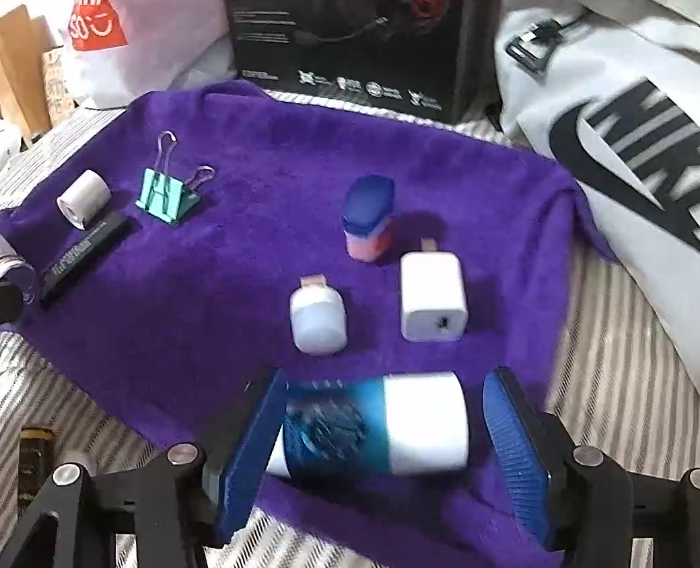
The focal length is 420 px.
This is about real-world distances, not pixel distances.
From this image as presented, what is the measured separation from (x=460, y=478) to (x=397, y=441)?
0.032 m

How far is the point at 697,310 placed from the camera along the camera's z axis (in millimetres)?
136

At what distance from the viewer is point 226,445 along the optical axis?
79 millimetres

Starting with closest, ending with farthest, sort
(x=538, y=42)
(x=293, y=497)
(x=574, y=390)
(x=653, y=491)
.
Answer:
(x=653, y=491)
(x=293, y=497)
(x=574, y=390)
(x=538, y=42)

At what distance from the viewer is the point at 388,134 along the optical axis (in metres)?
0.234

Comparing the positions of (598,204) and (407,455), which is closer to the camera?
(407,455)

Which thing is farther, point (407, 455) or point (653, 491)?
point (407, 455)

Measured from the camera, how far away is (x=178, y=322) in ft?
0.647

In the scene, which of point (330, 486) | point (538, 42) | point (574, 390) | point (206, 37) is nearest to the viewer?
point (330, 486)

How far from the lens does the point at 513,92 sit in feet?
0.766

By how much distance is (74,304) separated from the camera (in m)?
0.208

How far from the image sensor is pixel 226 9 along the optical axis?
0.952 ft

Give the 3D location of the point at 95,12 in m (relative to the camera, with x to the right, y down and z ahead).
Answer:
(-0.217, -0.219, 0.239)

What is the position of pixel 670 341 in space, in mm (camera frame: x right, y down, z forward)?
(169, 33, 171)

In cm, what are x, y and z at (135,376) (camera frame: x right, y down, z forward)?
(-10.5, 4.5, 18.0)

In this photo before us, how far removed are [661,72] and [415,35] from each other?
0.556 feet

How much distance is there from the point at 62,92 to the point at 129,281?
0.685 meters

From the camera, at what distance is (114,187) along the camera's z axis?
0.268 metres

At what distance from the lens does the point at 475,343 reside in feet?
0.580

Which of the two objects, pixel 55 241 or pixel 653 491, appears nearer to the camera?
pixel 653 491

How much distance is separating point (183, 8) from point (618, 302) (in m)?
0.392

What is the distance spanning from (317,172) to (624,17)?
21.0cm

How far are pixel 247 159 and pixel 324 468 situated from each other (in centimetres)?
21.2
